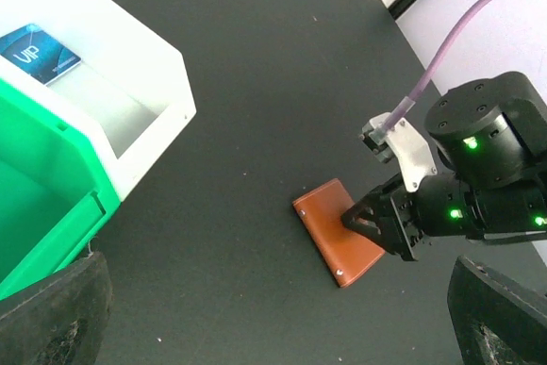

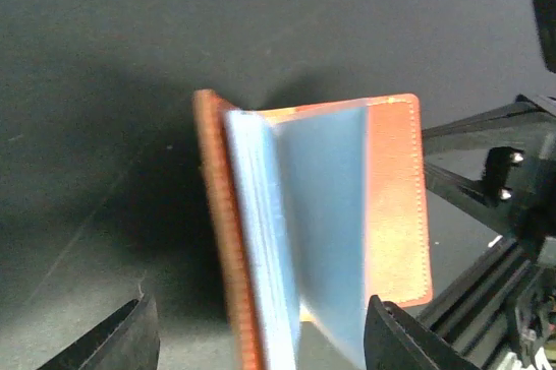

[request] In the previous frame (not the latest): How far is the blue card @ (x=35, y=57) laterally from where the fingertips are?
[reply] Left 8.5 inches
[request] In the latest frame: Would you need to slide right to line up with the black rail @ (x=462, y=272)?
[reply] Yes
